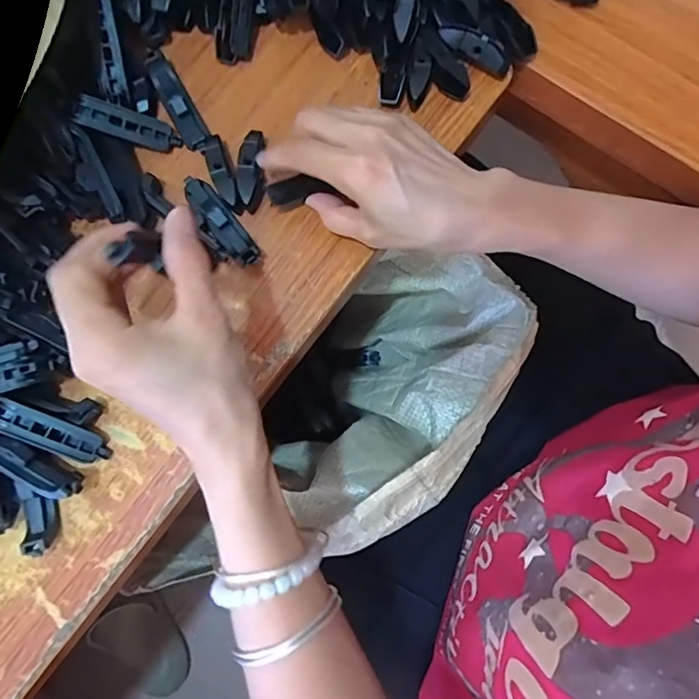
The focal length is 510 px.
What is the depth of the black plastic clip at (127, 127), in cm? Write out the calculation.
Edges: (76, 107), (182, 144)
True size ≈ 7.3 cm
Size in the image = sqrt((182 - 76)^2 + (144 - 107)^2) = 112 px
Depth = focal length * true size / size in the image = 510 * 7.3 / 112 = 33.2 cm
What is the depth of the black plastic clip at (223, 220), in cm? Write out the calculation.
Edges: (187, 178), (250, 265)
True size ≈ 6.9 cm
Size in the image = sqrt((250 - 187)^2 + (265 - 178)^2) = 107 px
Depth = focal length * true size / size in the image = 510 * 6.9 / 107 = 32.9 cm
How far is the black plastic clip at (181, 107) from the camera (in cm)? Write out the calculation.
Edges: (148, 54), (202, 148)
True size ≈ 7.3 cm
Size in the image = sqrt((202 - 148)^2 + (148 - 54)^2) = 108 px
Depth = focal length * true size / size in the image = 510 * 7.3 / 108 = 34.5 cm
